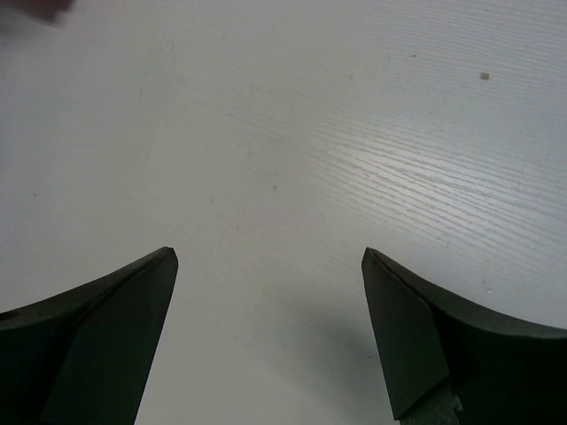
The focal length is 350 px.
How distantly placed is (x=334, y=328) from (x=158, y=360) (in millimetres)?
195

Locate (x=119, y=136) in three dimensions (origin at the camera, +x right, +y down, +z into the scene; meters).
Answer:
(-0.193, -0.095, 0.404)

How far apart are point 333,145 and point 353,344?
166 millimetres

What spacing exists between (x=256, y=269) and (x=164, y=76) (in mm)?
240

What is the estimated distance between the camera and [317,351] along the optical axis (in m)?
0.291

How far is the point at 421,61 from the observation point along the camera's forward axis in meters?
0.274

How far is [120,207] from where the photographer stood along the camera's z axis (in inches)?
15.53

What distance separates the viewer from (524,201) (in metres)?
0.239

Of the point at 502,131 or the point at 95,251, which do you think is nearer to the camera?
the point at 502,131

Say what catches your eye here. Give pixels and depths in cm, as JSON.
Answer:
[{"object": "bare table", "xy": [283, 132], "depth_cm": 31.8}]

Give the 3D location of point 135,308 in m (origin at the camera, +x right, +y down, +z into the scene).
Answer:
(-0.047, 0.029, 0.109)

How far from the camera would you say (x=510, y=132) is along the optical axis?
0.805 ft

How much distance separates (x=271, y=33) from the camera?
331mm

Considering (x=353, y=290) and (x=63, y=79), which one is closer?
(x=353, y=290)

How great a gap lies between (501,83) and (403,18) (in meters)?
0.095

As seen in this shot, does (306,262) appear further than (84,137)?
No

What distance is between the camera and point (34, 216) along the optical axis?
1.504 feet

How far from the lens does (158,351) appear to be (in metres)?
0.359
